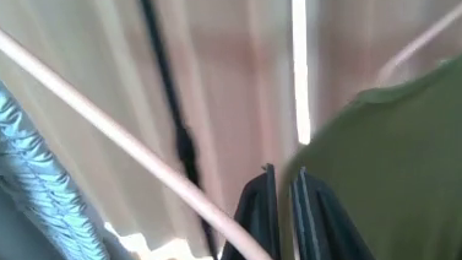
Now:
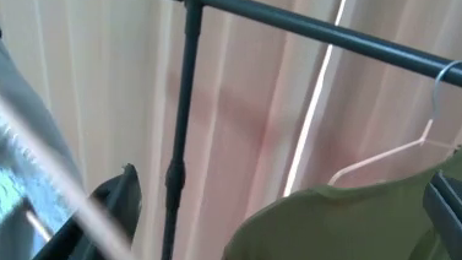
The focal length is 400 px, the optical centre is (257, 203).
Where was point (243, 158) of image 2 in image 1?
[241, 95]
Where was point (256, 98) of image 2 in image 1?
[232, 21]
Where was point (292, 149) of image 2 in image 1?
[292, 63]
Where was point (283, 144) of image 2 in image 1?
[281, 61]
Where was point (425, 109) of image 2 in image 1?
out of view
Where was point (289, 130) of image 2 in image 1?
[283, 43]
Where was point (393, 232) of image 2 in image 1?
out of view
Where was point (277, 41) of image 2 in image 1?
out of view
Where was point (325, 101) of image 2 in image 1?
out of view
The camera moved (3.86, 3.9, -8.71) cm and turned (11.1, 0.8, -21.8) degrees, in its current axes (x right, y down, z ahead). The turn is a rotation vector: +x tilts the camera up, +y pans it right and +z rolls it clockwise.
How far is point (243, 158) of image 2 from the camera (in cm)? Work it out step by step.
Same point in image 1: (241, 95)
Lens distortion: small
With the camera's turn undone = (241, 95) rotated by (-11.1, -0.8, 21.8) degrees = (262, 174)
Parallax in x = 262 − 243 = 19 px
Pixels from centre = 262 − 257 = 5 px
Depth = (focal length × move right − pixels from centre × move ahead) ÷ parallax = (400 × 3.86 − 5 × (-8.71)) ÷ 19 = (1544 − (-43.55)) ÷ 19 = 1587.55 ÷ 19 = 83.6 cm
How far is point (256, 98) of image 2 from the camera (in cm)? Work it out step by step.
Same point in image 1: (232, 21)
Lens distortion: small
With the camera's turn undone = (232, 21) rotated by (-11.1, -0.8, 21.8) degrees = (279, 109)
Parallax in x = 279 − 256 = 23 px
Pixels from centre = 279 − 257 = 22 px
Depth = (focal length × move right − pixels from centre × move ahead) ÷ parallax = (400 × 3.86 − 22 × (-8.71)) ÷ 23 = (1544 − (-191.62)) ÷ 23 = 1735.62 ÷ 23 = 75.5 cm
